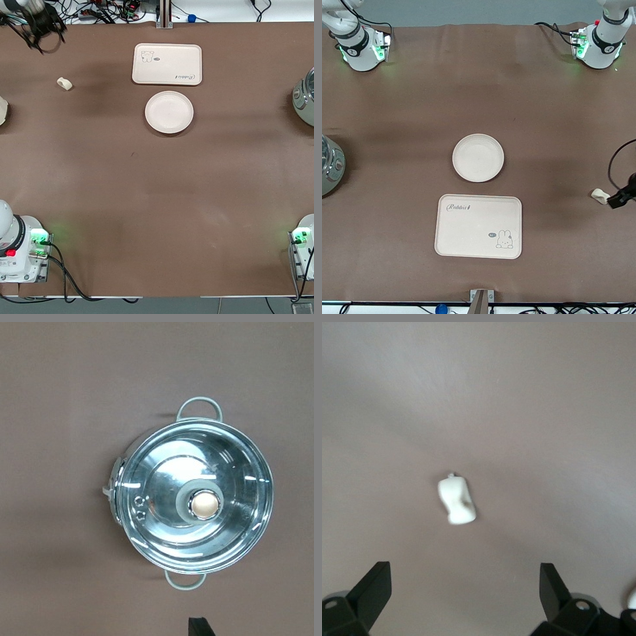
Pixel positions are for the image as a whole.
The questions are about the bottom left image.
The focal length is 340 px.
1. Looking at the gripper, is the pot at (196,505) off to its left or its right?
Right.
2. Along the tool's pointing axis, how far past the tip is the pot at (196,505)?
11.9 in.
